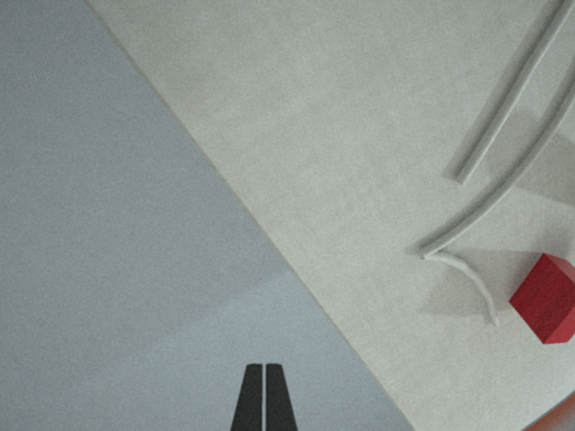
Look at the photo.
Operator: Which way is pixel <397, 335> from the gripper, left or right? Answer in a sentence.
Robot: In this image, pixel <397, 335> sits on the gripper's right.
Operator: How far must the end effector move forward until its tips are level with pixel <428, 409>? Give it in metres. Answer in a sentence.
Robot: To be level with pixel <428, 409>, the gripper must still advance 0.134 m.
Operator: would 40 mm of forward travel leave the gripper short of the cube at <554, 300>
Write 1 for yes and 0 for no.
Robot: 1
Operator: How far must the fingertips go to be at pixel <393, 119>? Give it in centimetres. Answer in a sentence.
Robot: From the fingertips, the distance to pixel <393, 119> comes to 10.9 cm.
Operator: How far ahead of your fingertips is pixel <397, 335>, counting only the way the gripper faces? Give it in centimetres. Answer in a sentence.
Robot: The along-axis distance from the fingertips to pixel <397, 335> works out to 8.5 cm.
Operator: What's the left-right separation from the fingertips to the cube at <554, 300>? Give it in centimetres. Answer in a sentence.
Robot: The side offset from the fingertips to the cube at <554, 300> works out to 19.7 cm right.
